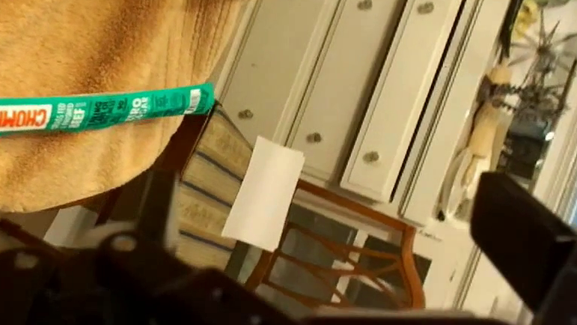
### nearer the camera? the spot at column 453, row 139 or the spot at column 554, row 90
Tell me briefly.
I'd say the spot at column 453, row 139.

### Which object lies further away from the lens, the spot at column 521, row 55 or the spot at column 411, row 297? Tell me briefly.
The spot at column 521, row 55 is further.

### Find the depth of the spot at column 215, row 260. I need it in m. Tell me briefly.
Its depth is about 1.45 metres.

